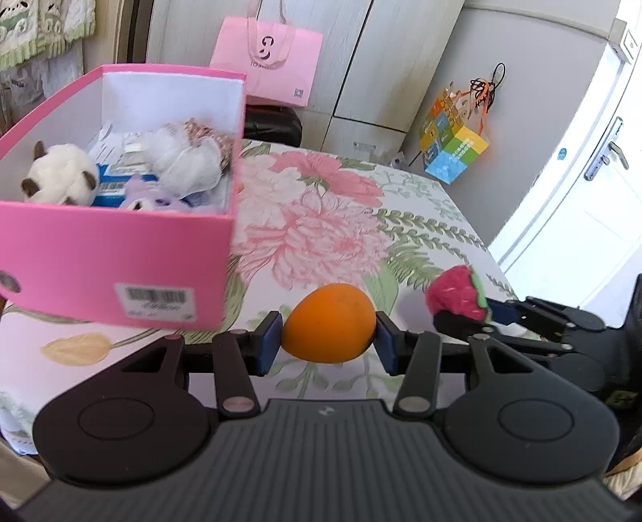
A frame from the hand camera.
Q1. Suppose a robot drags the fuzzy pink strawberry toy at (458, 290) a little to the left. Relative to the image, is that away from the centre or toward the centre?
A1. toward the centre

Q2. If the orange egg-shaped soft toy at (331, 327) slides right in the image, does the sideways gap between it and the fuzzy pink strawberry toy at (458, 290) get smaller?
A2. yes

